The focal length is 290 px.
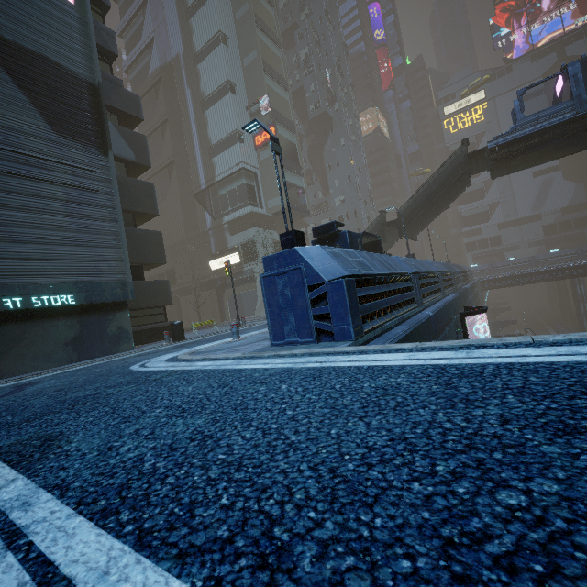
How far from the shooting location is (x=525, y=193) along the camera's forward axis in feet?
230

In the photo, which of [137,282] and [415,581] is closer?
[415,581]

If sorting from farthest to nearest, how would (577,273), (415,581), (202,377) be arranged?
(577,273) > (202,377) > (415,581)

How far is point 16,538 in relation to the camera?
139cm

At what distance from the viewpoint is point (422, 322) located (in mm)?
8227

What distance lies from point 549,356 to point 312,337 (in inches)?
149

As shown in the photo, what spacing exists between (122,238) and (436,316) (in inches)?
512

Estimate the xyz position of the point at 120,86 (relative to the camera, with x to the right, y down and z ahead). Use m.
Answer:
(-10.12, -12.10, 17.17)

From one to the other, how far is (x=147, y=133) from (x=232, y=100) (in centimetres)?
1769

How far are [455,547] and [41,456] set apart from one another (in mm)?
2974

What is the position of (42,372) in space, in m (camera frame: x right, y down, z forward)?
(-8.07, 2.55, 9.45)

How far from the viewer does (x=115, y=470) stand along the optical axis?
1.92 meters

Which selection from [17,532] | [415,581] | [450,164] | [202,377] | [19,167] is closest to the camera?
[415,581]

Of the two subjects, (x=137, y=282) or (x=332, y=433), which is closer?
(x=332, y=433)

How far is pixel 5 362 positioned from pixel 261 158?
1295 inches

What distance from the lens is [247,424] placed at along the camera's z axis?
2312 millimetres

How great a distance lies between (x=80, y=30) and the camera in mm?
12820

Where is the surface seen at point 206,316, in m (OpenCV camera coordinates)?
(-11.59, 3.13, 39.25)

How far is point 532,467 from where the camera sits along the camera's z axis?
1.28m

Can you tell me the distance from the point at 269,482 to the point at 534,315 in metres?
93.6

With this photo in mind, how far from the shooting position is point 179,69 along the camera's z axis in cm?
3878

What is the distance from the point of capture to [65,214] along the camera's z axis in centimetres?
1127
